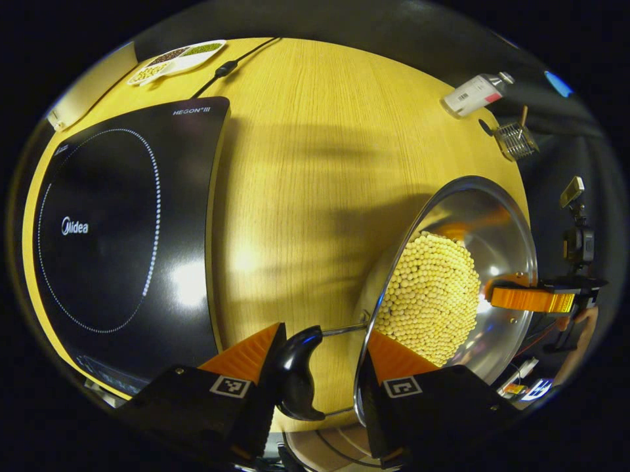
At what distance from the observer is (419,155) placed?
0.226 m

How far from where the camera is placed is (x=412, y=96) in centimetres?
24.4

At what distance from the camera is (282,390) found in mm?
80

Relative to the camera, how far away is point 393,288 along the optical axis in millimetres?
173

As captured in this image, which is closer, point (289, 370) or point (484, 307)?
point (289, 370)

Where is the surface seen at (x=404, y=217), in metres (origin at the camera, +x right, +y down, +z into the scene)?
(0.095, -0.022, 0.208)

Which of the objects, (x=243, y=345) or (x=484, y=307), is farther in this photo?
(x=484, y=307)

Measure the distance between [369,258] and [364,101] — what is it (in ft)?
0.747

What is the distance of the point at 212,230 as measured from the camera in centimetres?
16.6

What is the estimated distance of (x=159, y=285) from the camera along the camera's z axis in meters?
0.115

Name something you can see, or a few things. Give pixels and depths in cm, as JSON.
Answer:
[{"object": "pot", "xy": [475, 223], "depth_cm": 17.2}]

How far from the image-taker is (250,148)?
0.590 ft

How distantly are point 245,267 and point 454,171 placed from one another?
0.980 feet

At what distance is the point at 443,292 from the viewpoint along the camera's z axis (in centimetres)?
17.8

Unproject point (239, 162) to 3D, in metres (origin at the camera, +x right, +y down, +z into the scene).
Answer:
(-0.071, -0.078, 0.176)

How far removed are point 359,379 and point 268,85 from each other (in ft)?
1.067

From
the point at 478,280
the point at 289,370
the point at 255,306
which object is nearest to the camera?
the point at 289,370

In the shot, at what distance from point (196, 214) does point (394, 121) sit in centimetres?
26.0
